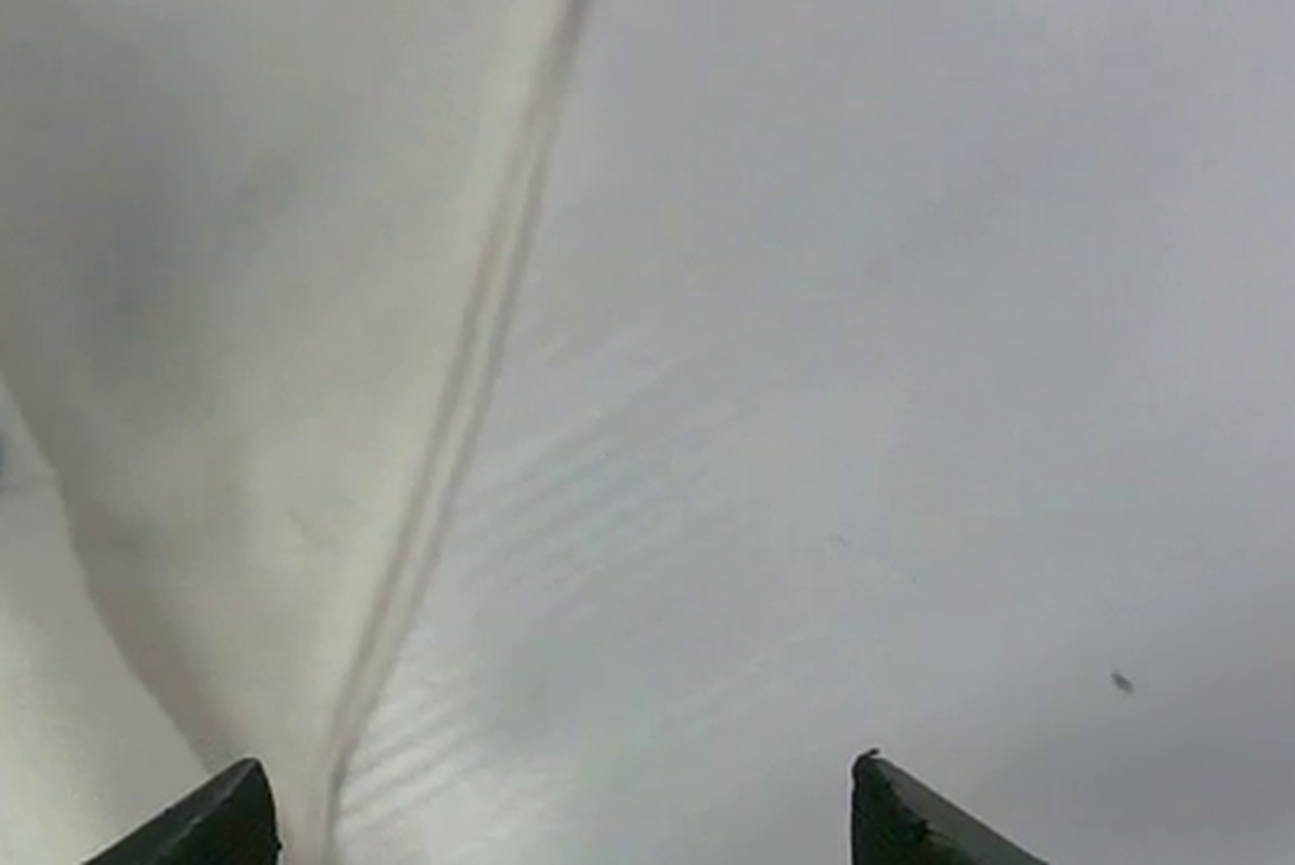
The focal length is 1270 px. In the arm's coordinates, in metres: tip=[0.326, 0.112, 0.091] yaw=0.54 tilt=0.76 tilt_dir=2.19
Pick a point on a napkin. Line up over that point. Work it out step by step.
Napkin: pixel (192, 254)
Where the gripper would land: (598, 678)
Gap right in the picture ≈ -0.073 m
Gap up in the picture ≈ 0.077 m
Picture right, in the arm's axes = (cos(yaw), sin(yaw)) = (cos(0.54), sin(0.54)) = (0.858, 0.514)
Picture up, in the arm's axes = (-sin(yaw), cos(yaw)) = (-0.514, 0.858)
Move = gap right · picture right + gap up · picture up = -0.073 · (0.858, 0.514) + 0.077 · (-0.514, 0.858) = (-0.102, 0.029) m
New position = tip + move = (0.326, 0.112) + (-0.102, 0.029) = (0.224, 0.141) m
Distance to move = √((-0.102)² + 0.029²) = 0.106 m
Lined up already (within 0.02 m)? 0.106 ≥ 0.02, so no
